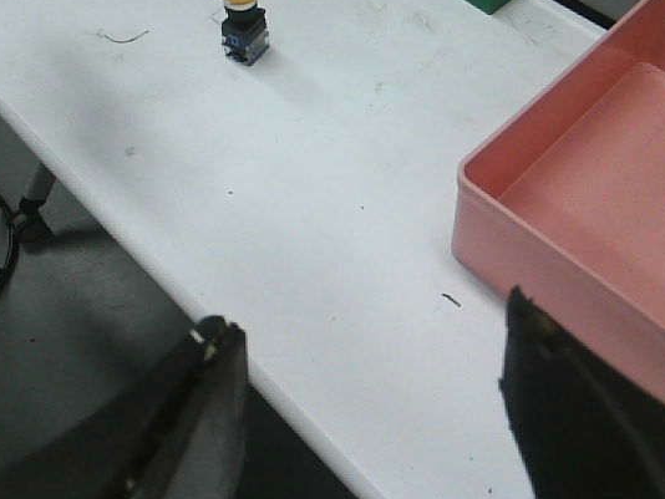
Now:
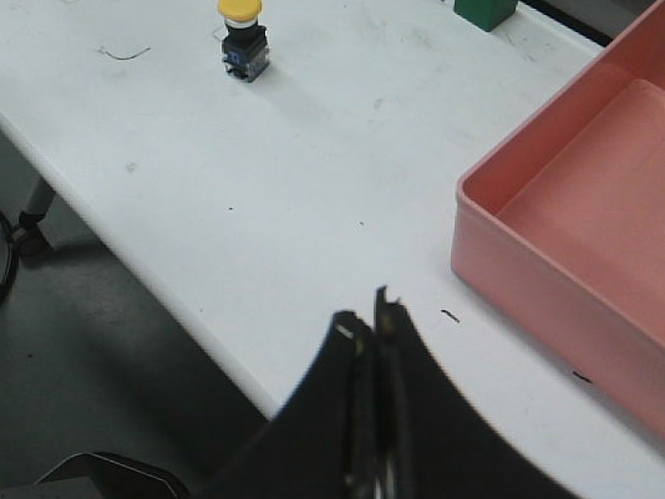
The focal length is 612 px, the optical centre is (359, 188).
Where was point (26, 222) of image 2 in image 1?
[27, 207]
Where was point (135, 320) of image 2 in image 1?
[136, 305]
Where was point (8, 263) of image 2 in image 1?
[9, 248]
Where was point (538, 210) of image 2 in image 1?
[540, 194]
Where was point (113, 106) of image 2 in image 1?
[112, 90]
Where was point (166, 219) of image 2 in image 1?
[166, 203]
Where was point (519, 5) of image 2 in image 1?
out of view
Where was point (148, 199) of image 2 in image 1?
[148, 184]
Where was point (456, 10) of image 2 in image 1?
out of view
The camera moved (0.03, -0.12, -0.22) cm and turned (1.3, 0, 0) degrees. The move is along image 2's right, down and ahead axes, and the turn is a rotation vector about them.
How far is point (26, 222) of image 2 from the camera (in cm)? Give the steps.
Match in image 1: (27, 207)
Lens distortion: small
Without the rotation = (27, 207) rotated by (-1.3, 0, 0) degrees = (27, 221)
Parallax in x = 27 − 26 = 1 px, too small to triangulate
Depth by eye ≈ 129.9 cm
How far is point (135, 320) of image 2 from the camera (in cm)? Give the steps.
Match in image 1: (136, 305)
Lens distortion: small
Without the rotation = (136, 305) rotated by (-1.3, 0, 0) degrees = (135, 319)
Parallax in y = 319 − 320 = -1 px, too small to triangulate
Depth by eye ≈ 124.3 cm
